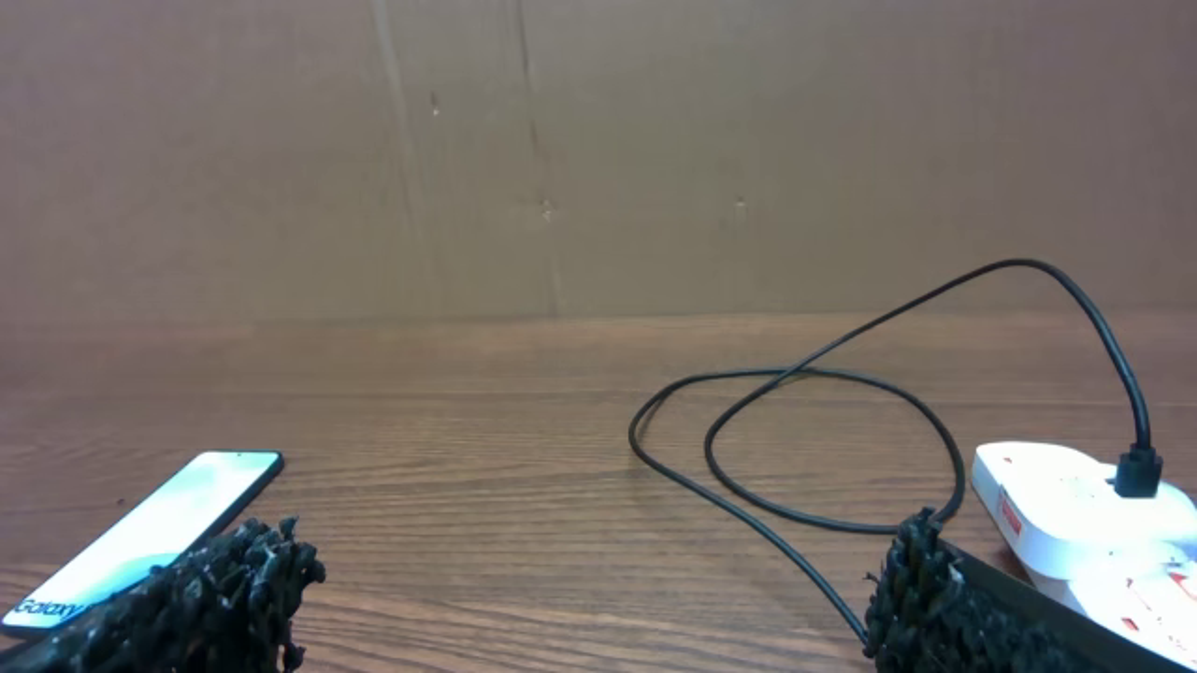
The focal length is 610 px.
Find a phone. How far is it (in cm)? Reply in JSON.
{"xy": [193, 505], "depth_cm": 40.9}
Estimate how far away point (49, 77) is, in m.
0.657
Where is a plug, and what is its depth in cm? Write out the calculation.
Position in the image: (1141, 466)
Edges: (1138, 445), (1138, 496)
Size in the image = 496 - 445 = 51 px
Physical size: about 2.3 cm
Distance = focal length * physical size / size in the image = 610 * 2.3 / 51 = 27.5 cm
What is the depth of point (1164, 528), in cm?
25.3
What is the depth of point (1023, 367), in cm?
47.0
